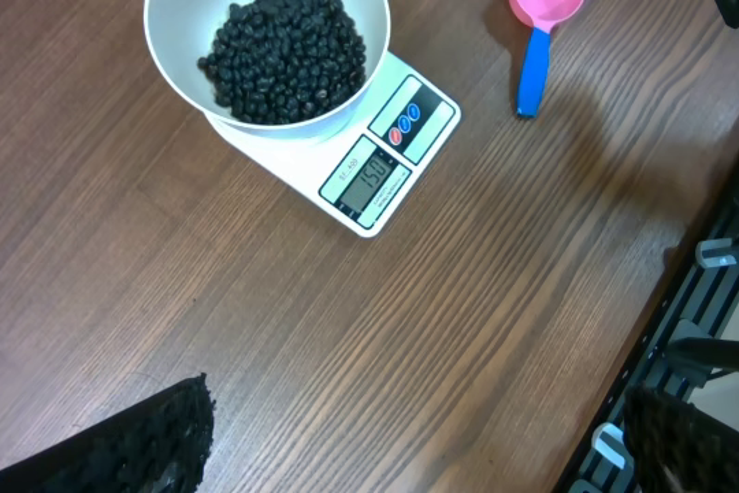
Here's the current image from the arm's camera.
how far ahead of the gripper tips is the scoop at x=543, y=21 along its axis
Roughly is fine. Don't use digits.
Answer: forty centimetres
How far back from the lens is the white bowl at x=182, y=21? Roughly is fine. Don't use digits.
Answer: thirty-three centimetres
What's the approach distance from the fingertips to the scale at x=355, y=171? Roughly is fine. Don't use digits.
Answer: thirty centimetres
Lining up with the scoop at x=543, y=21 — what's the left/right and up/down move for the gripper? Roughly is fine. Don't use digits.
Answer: right by eleven centimetres, up by eight centimetres
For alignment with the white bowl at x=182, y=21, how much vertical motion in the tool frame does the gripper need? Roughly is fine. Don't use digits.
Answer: up by eight centimetres
